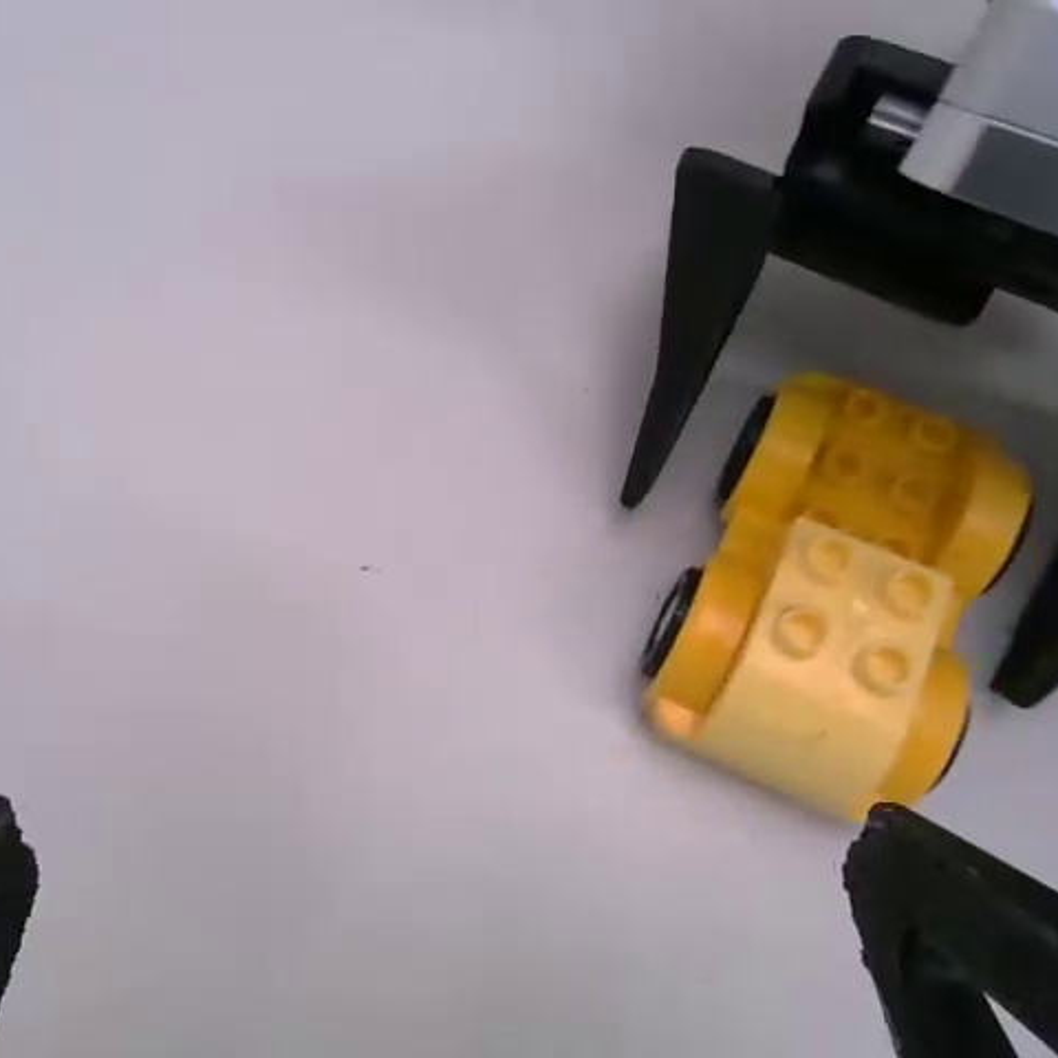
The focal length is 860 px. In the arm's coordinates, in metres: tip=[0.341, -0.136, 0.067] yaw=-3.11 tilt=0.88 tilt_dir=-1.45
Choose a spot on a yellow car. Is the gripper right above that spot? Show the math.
Yellow car: at (801, 666)
Going straight down, the gripper lands at: (490, 882)
Gap right in the picture ~ 0.062 m
Gap up in the picture ~ 0.036 m
Picture right, in the arm's axes = (cos(yaw), sin(yaw)) = (cos(-3.11), sin(-3.11)) = (-1.000, -0.032)
Picture up, in the arm's axes = (-sin(yaw), cos(yaw)) = (0.032, -1.000)
Move = gap right * picture right + gap up * picture up = 0.062 * (-1.000, -0.032) + 0.036 * (0.032, -1.000) = (-0.061, -0.038) m
Goal = tip + move = (0.341, -0.136) + (-0.061, -0.038) = (0.280, -0.174) m
Length of the move = sqrt((-0.061)**2 + (-0.038)**2) = 0.072 m
Lined up (within 0.02 m)? 0.072 >= 0.02, so no
